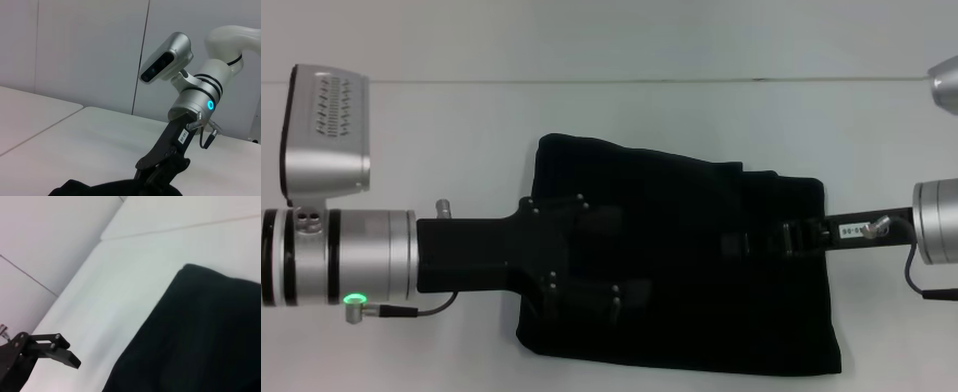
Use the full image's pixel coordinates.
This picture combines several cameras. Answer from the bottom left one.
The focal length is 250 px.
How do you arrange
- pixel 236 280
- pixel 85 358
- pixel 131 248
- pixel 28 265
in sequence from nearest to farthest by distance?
pixel 236 280
pixel 85 358
pixel 131 248
pixel 28 265

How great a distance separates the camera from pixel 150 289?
456mm

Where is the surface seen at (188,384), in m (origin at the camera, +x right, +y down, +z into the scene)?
(0.062, 0.100, 0.279)

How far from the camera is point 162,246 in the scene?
1.695 ft

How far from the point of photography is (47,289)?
2.589ft

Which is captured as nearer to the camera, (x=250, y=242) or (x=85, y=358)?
(x=250, y=242)

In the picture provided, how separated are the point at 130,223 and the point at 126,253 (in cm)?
13.3

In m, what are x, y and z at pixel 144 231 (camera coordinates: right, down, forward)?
(0.028, -0.157, 0.616)

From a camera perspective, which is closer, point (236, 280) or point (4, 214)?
point (236, 280)

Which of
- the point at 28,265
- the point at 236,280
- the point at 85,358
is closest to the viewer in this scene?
the point at 236,280

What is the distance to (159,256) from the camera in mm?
504

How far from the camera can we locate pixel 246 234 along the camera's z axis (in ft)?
1.24

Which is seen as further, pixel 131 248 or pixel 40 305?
pixel 40 305

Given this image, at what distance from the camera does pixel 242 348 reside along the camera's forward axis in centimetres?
26.3

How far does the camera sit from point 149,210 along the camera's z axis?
0.67m

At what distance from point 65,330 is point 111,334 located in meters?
0.17

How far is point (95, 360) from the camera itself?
440 millimetres

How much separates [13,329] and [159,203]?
0.56m

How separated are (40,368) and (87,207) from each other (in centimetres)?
51.8

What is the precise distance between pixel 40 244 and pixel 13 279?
12.9cm

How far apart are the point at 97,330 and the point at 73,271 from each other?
15.19 inches

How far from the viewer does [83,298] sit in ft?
2.03

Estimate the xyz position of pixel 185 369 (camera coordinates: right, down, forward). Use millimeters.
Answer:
(62, 87, 291)
